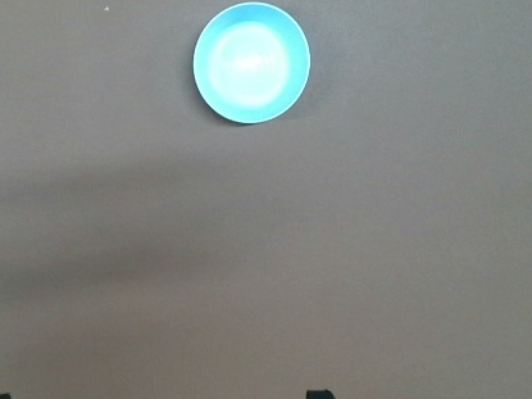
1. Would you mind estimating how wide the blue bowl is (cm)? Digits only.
12.4
